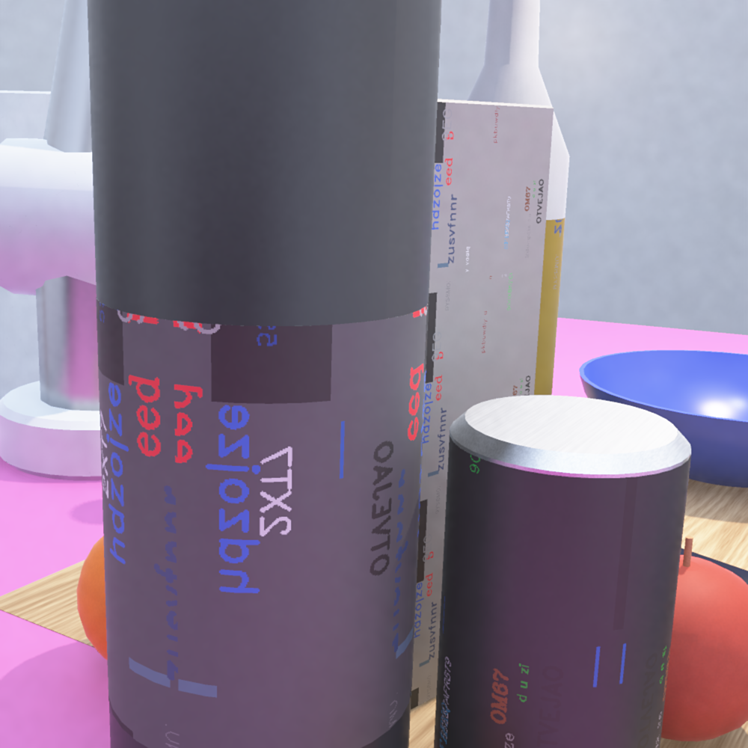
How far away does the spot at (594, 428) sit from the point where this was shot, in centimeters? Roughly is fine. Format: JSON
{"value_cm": 28}
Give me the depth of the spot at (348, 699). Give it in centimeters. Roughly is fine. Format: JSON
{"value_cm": 27}
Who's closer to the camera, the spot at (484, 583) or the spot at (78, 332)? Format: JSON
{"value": "spot at (484, 583)"}
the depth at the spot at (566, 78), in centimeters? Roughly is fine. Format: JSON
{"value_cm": 284}
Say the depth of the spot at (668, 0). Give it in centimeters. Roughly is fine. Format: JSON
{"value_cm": 276}
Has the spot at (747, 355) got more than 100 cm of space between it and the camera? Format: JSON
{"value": false}
